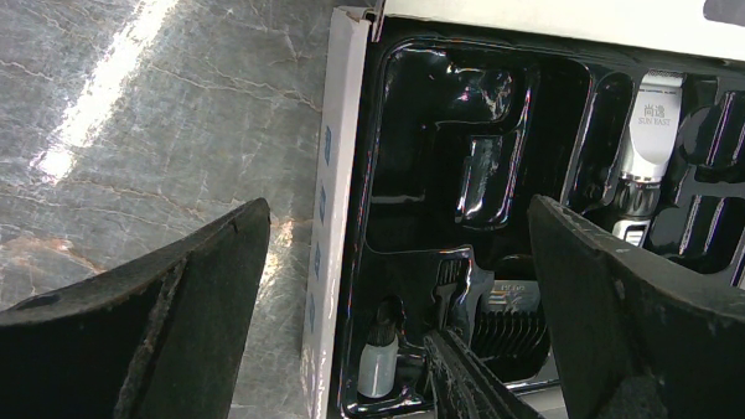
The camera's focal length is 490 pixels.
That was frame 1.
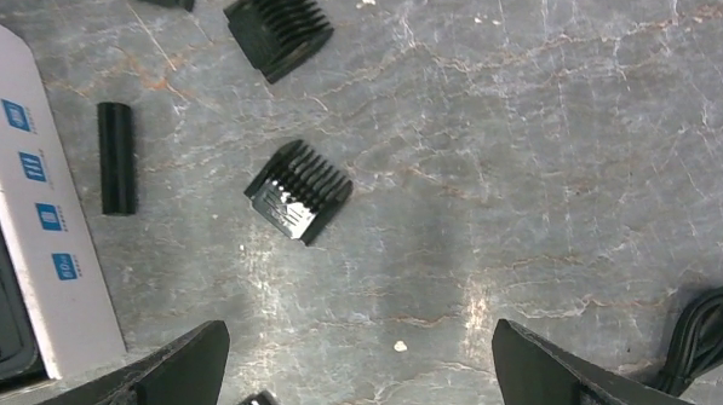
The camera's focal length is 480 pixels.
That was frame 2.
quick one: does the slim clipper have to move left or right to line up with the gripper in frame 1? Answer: left
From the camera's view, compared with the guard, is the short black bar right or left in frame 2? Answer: left
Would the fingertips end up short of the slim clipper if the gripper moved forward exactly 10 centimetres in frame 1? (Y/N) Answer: N.
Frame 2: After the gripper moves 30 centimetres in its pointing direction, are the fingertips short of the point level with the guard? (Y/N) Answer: N.
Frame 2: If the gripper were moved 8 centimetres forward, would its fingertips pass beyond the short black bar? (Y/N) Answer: N.
